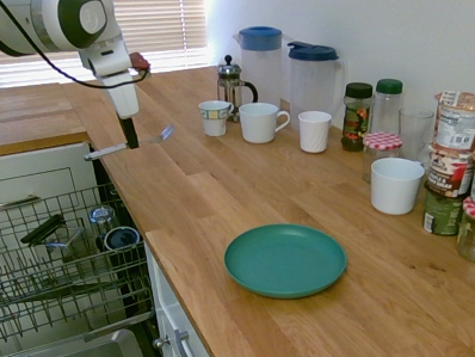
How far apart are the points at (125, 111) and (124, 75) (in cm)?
6.2
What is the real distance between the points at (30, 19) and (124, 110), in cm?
19.5
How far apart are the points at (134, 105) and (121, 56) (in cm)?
8.4
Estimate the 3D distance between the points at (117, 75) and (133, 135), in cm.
16.2
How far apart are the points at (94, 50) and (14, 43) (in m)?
0.127
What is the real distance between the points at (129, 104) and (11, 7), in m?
0.221
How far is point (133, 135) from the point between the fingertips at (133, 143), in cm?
2.7
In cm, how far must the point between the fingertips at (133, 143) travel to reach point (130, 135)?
2.8
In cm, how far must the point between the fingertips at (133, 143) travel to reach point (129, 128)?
4.5
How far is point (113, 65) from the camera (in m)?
0.797
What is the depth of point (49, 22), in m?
0.697
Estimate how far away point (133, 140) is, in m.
0.961
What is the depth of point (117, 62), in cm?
79.8
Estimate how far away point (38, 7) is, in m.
0.694
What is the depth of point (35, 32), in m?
0.712
